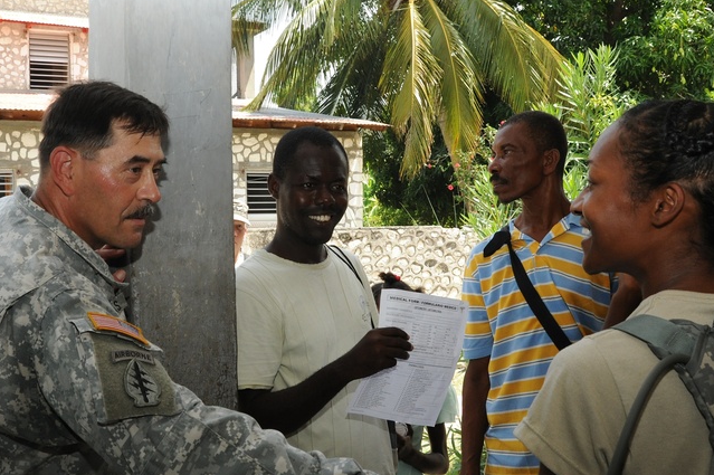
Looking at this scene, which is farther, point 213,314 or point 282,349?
point 282,349

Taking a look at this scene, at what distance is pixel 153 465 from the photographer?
1.76 meters

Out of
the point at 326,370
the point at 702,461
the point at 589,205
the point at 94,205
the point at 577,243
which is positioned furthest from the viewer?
the point at 577,243

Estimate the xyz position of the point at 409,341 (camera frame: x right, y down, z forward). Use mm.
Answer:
(174, 346, 2885)

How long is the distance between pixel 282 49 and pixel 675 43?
7.33 metres

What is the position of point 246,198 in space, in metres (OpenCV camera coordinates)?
(-1.97, -0.70, 15.35)

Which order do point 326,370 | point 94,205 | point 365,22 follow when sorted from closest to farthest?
point 94,205, point 326,370, point 365,22

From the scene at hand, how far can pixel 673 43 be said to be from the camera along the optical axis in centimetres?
1625

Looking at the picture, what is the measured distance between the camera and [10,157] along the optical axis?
13.6m

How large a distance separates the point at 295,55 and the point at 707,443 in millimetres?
16042

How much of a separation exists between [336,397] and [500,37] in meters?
14.6

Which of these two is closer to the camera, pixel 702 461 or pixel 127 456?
pixel 702 461

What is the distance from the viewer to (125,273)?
234 cm

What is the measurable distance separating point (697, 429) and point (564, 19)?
58.7 ft

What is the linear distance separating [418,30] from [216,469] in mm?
15030

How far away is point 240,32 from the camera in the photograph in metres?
18.0

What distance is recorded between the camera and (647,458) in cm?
144

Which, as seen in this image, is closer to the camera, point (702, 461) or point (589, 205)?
point (702, 461)

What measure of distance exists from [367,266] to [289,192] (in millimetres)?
10117

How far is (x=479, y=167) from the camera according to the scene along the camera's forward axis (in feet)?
55.2

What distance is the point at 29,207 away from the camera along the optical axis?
6.74 feet

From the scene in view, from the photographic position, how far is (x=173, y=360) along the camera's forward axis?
2.37 metres

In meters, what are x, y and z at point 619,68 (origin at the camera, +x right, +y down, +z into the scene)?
(4.94, -3.18, 16.65)
